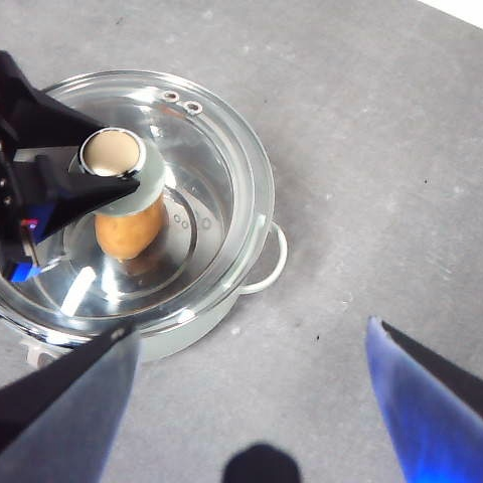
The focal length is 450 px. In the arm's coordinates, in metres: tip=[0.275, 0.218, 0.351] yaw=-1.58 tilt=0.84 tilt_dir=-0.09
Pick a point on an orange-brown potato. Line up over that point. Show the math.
Orange-brown potato: pixel (128, 231)
Spot straight below the gripper: (216, 424)
Offset right in the image ≈ -0.087 m
Offset up in the image ≈ 0.145 m
Image right, in the arm's axes = (cos(yaw), sin(yaw)) = (cos(-1.58), sin(-1.58)) = (-0.009, -1.000)
Image up, in the arm's axes = (-sin(yaw), cos(yaw)) = (1.000, -0.009)
Move = offset right × image right + offset up × image up = -0.087 × (-0.009, -1.000) + 0.145 × (1.000, -0.009) = (0.146, 0.086) m
New position = tip + move = (0.275, 0.218) + (0.146, 0.086) = (0.421, 0.304) m
Length of the move = √(0.146² + 0.086²) = 0.169 m
Lined up before the move (within 0.02 m)? 0.169 ≥ 0.02, so no
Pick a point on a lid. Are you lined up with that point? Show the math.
Lid: pixel (217, 171)
Spot straight below the gripper: (216, 424)
Offset right in the image ≈ -0.013 m
Offset up in the image ≈ 0.203 m
Image right, in the arm's axes = (cos(yaw), sin(yaw)) = (cos(-1.58), sin(-1.58)) = (-0.009, -1.000)
Image up, in the arm's axes = (-sin(yaw), cos(yaw)) = (1.000, -0.009)
Move = offset right × image right + offset up × image up = -0.013 × (-0.009, -1.000) + 0.203 × (1.000, -0.009) = (0.203, 0.011) m
New position = tip + move = (0.275, 0.218) + (0.203, 0.011) = (0.478, 0.229) m
Length of the move = √(0.203² + 0.011²) = 0.203 m
Lined up (within 0.02 m)? 0.203 ≥ 0.02, so no
